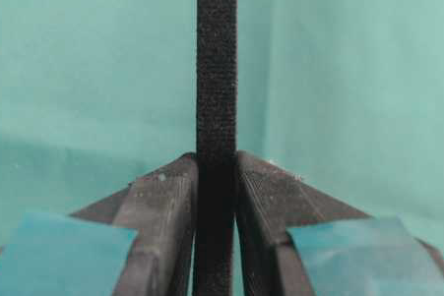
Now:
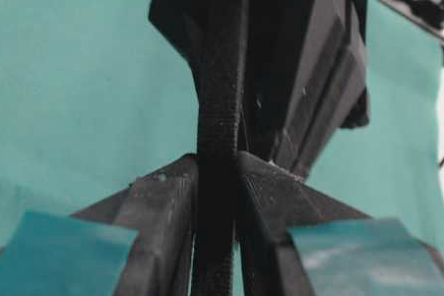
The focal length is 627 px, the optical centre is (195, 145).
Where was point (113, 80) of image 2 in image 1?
[149, 0]
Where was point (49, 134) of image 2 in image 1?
[90, 79]
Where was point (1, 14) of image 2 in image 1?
out of view
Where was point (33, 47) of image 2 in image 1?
out of view
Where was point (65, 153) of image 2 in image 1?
[110, 97]
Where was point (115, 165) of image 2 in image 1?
[166, 97]
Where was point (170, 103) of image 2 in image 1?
hidden
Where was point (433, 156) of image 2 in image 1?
out of view
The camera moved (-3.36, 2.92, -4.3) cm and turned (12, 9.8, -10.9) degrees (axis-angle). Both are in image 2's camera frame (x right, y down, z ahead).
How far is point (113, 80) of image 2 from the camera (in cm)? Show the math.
Match in image 1: (149, 0)
Lens distortion: small
With the camera's turn undone = (149, 0) rotated by (-12, -9.8, 10.9) degrees = (58, 115)
Shift in x = 58 - 113 = -55 px
Pixels from centre = 58 - 195 = -137 px
Depth = (focal length × move right - pixels from centre × move ahead) / shift = (627 × (-3.36) - (-137) × (-4.3)) / (-55) = (-2106.72 - 589.1) / (-55) = -2695.82 / (-55) = 49.0 cm
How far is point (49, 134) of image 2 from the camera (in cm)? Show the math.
Match in image 1: (90, 79)
Lens distortion: small
With the camera's turn undone = (90, 79) rotated by (-12, -9.8, 10.9) degrees = (-21, 180)
Shift in x = -21 - 49 = -70 px
Pixels from centre = -21 - 195 = -216 px
Depth = (focal length × move right - pixels from centre × move ahead) / shift = (627 × (-3.36) - (-216) × (-4.3)) / (-70) = (-2106.72 - 928.8) / (-70) = -3035.52 / (-70) = 43.4 cm
